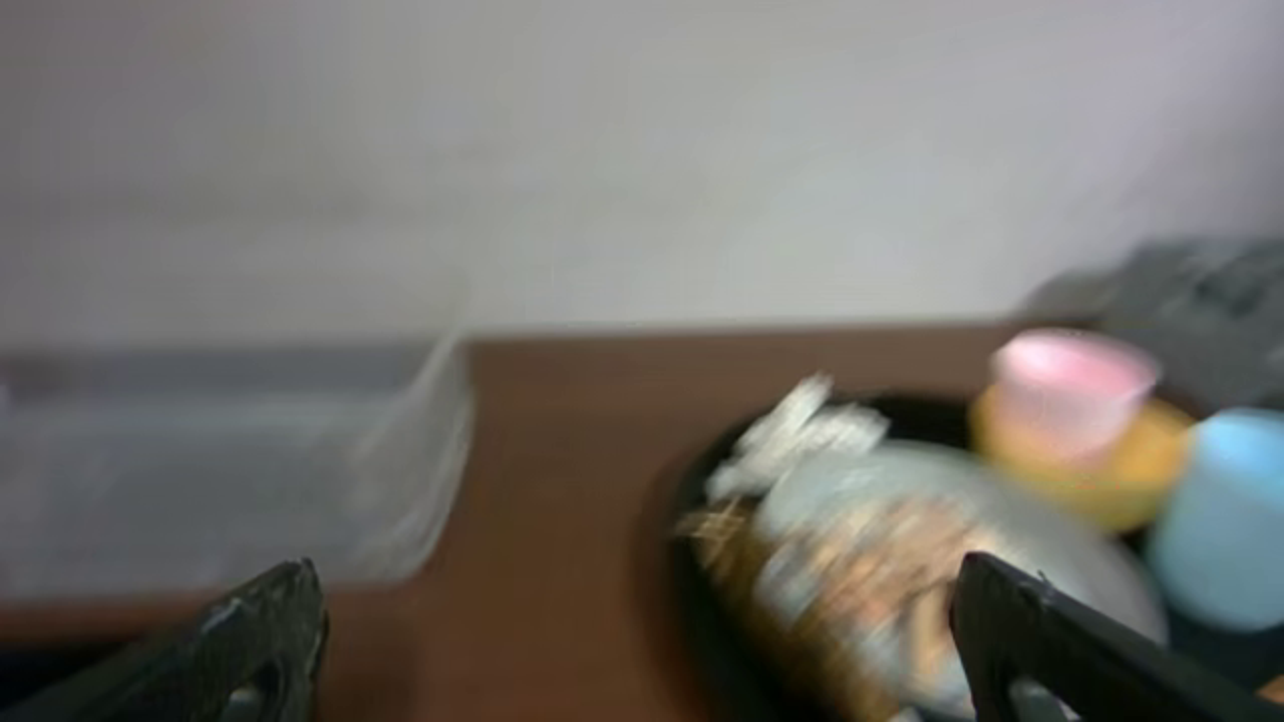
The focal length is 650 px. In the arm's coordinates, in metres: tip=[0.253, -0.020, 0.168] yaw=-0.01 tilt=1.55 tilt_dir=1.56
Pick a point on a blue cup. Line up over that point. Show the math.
Blue cup: pixel (1214, 552)
Where the gripper would land: below the image
Gap right in the image ≈ 0.283 m
Gap up in the image ≈ 0.170 m
Image right, in the arm's axes = (cos(yaw), sin(yaw)) = (cos(-0.01), sin(-0.01)) = (1.000, -0.010)
Image up, in the arm's axes = (-sin(yaw), cos(yaw)) = (0.010, 1.000)
Move = gap right × image right + gap up × image up = 0.283 × (1.000, -0.010) + 0.170 × (0.010, 1.000) = (0.285, 0.167) m
New position = tip + move = (0.253, -0.020) + (0.285, 0.167) = (0.538, 0.147) m
Length of the move = √(0.285² + 0.167²) = 0.330 m
Lined up to begin with (within 0.02 m)? 0.330 ≥ 0.02, so no
